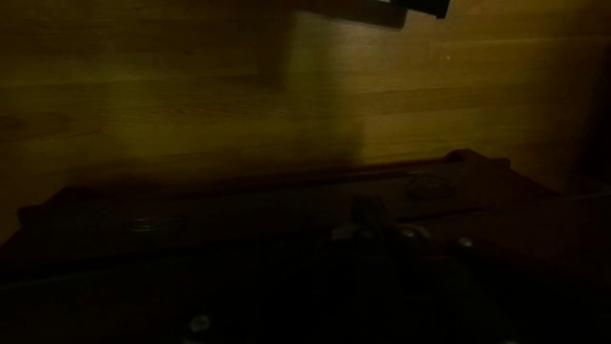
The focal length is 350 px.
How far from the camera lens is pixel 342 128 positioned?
0.89m

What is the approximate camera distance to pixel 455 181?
0.75 m

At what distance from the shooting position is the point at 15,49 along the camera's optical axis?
2.246 ft

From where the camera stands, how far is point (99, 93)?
29.22 inches

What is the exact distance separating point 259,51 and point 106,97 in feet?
1.12

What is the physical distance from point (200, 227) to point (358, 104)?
0.49 m

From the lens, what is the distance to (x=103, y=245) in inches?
21.85

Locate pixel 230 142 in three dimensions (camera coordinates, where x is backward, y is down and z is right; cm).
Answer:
(-84.0, -7.5, -18.6)

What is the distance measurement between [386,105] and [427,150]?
7.37 inches

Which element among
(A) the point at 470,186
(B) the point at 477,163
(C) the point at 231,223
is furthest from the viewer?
(B) the point at 477,163

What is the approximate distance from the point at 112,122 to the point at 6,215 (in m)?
0.34

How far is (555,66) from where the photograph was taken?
94.7cm

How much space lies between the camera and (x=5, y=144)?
2.442 feet

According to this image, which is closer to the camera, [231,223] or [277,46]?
[231,223]

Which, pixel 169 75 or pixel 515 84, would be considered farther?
pixel 515 84

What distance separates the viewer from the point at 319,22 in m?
0.78

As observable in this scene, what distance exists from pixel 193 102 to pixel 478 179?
2.131 feet

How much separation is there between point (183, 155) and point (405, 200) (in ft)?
1.69

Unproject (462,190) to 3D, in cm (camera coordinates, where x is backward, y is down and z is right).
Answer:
(-70.7, 3.4, 31.3)

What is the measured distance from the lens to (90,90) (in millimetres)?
736

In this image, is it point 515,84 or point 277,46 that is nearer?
point 277,46

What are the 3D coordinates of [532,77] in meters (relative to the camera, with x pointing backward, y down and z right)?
(-0.944, -0.260, 0.607)

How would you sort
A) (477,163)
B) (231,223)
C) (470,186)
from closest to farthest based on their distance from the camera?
(231,223), (470,186), (477,163)
